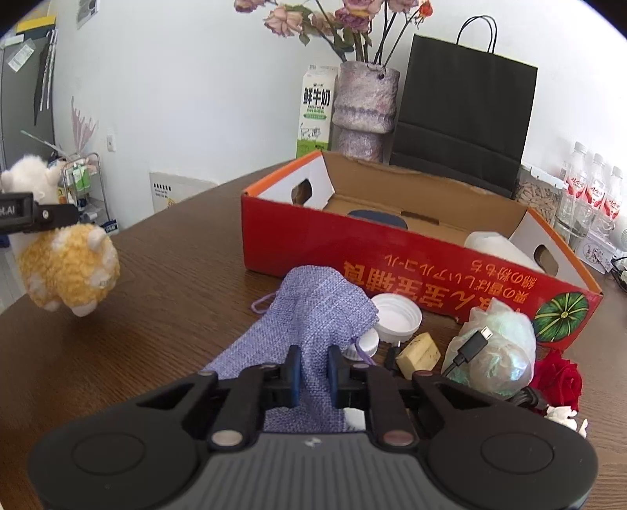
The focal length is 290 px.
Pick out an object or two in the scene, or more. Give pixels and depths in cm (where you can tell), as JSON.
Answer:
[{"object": "white roll", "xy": [493, 243], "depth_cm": 26.6}, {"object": "open red-and-orange cardboard box", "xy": [412, 251], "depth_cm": 20.1}, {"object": "lilac woven drawstring pouch", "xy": [313, 309], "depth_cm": 13.3}, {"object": "black cable plug", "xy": [470, 346]}, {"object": "brown wooden desk", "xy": [156, 274], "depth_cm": 24.4}, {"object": "small yellow block", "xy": [419, 351], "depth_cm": 17.6}]

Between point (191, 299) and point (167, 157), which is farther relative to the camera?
point (167, 157)

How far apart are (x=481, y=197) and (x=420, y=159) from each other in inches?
7.57

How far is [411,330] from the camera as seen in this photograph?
19.3 cm

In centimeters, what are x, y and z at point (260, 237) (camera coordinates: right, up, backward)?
(-4.4, 3.8, -23.6)

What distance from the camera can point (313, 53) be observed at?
1.852 feet

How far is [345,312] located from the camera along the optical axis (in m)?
0.140

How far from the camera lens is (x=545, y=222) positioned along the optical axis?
11.38 inches

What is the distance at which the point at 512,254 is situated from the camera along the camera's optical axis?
251mm

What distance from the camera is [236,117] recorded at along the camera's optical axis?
0.755 meters

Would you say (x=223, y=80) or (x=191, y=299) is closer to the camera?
(x=191, y=299)

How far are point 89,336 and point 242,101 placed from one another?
0.792 metres

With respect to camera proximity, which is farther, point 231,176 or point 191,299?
point 231,176

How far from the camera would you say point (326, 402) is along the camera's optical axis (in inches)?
4.57

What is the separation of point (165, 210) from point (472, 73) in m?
0.576

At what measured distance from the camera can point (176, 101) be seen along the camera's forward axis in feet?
2.646

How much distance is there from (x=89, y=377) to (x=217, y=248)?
182mm

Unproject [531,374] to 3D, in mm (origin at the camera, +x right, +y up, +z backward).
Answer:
(135, -56, -138)
